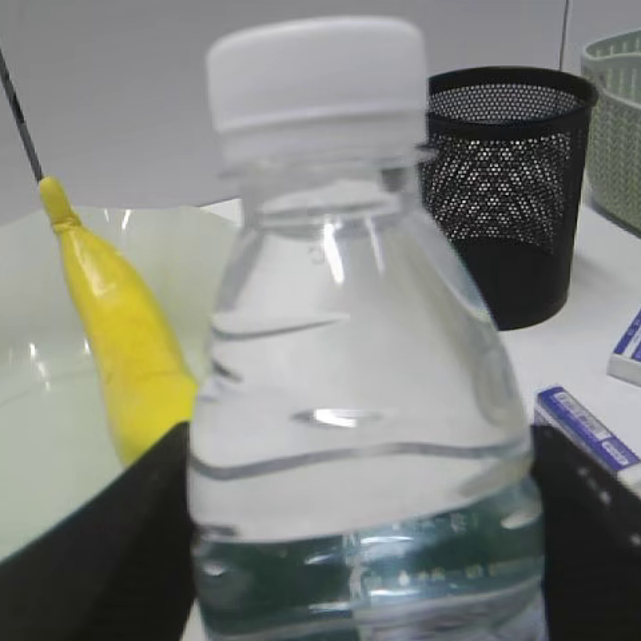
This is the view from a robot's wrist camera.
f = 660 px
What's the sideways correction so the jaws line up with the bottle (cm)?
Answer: 0.1 cm left
